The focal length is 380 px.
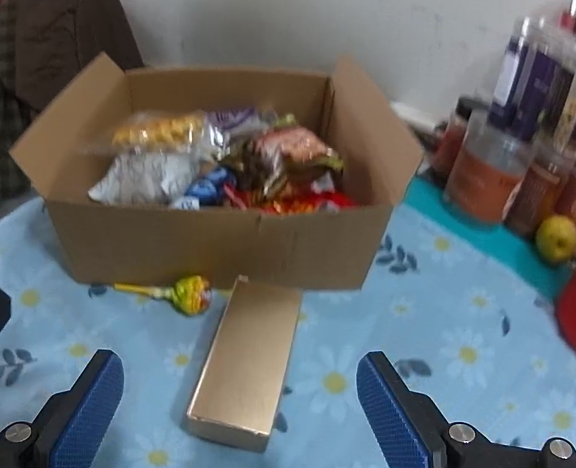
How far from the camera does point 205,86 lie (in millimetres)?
399

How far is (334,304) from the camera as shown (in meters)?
0.282

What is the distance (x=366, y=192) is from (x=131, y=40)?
2.610 ft

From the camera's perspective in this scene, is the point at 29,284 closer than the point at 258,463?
No

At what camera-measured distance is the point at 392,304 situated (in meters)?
0.289

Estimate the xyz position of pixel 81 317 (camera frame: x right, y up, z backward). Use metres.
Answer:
(-0.150, -0.061, -0.241)

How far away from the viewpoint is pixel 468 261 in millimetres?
338

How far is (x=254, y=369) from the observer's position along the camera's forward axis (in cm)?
19.7

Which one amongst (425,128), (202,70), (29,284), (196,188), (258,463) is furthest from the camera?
(425,128)

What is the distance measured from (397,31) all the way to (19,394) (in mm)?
667

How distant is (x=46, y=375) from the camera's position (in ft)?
0.657

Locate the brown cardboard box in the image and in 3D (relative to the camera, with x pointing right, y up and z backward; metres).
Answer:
[217, 238], at (-0.044, -0.003, -0.234)

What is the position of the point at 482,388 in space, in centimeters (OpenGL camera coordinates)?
(14.8, -11.0, -23.6)

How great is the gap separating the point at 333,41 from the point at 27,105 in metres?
0.619

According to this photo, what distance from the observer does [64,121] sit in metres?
0.251

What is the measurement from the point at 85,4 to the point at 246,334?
870mm

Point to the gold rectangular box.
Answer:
(245, 364)

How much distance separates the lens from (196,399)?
17.8cm

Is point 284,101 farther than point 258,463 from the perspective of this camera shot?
Yes
